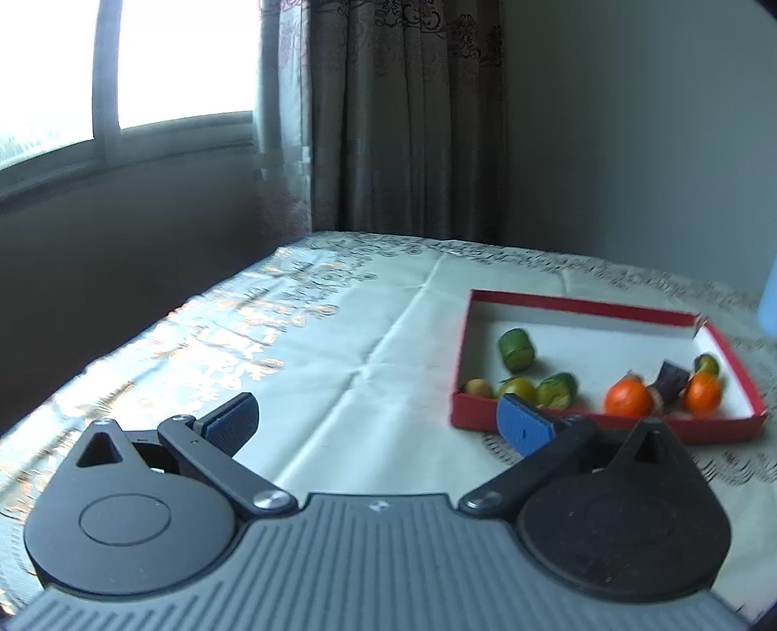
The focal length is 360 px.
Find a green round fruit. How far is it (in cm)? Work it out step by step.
Position in the image: (516, 349)
Opposite edges: (507, 331), (525, 369)
Span in the image = sqrt((525 - 507)^2 + (369 - 331)^2) = 42 px
True span ≈ 3.8 cm
Distance = focal length * true span / span in the image = 360 * 3.8 / 42 = 32.6 cm
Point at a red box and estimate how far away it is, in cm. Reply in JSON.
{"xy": [592, 340], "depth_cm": 34.9}
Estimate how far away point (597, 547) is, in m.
0.041
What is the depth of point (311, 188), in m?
0.733
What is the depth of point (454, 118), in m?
1.059
